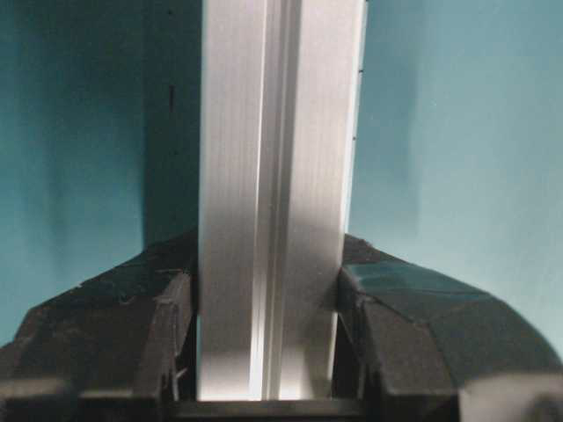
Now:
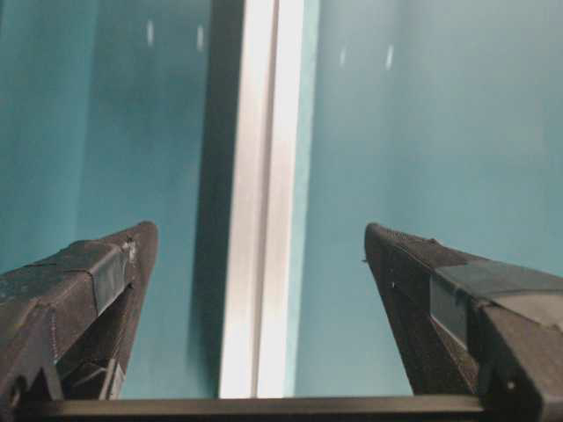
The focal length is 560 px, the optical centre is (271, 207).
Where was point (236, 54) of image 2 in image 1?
out of view
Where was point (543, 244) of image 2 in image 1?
out of view
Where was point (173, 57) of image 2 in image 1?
out of view
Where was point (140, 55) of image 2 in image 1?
out of view
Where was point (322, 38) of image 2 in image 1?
out of view
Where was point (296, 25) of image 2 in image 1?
out of view
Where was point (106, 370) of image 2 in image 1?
on the gripper
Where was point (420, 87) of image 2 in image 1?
out of view
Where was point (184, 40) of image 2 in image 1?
out of view
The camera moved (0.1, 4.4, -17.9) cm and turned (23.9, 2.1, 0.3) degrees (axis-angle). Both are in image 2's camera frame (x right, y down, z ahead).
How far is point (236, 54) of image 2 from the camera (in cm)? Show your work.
Match in image 1: out of view, so can't triangulate
Estimated depth ≈ 33.2 cm
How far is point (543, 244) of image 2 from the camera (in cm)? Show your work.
Match in image 1: out of view, so can't triangulate
Estimated depth ≈ 33.0 cm
